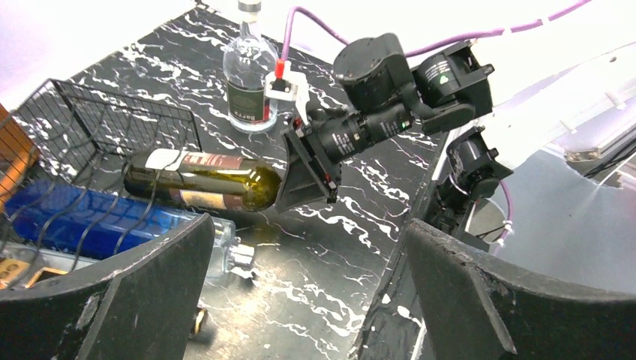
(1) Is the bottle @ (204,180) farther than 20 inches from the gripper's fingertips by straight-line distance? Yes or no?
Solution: No
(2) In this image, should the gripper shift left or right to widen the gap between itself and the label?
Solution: right
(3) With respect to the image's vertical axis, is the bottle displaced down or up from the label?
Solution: down
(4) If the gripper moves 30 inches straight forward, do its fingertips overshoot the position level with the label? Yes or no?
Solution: Yes
